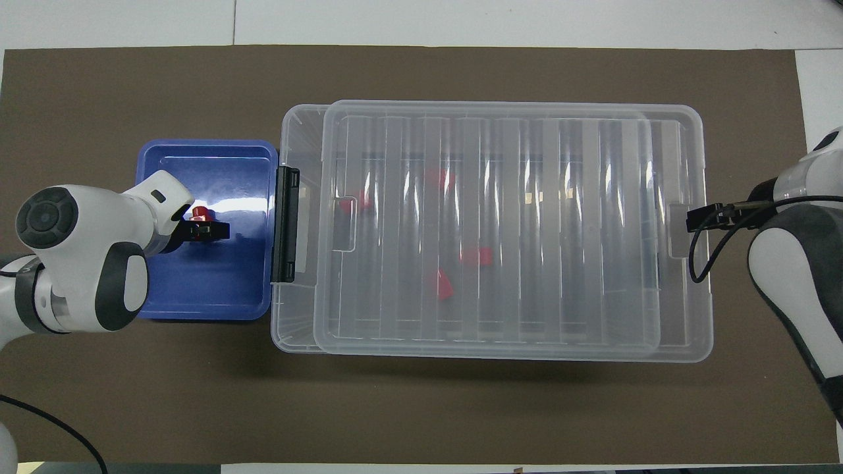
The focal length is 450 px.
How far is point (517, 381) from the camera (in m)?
0.826
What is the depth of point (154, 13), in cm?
91.5
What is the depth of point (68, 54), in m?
0.912
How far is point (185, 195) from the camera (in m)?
0.640
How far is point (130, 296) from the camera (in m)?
0.550
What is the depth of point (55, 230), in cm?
48.5
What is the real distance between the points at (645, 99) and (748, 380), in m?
0.560
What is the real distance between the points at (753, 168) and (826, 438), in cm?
50.8
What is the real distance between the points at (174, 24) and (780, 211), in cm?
105.4
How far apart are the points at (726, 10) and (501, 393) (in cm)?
88.8
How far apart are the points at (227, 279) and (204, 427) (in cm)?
26.7
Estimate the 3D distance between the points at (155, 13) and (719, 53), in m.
1.137
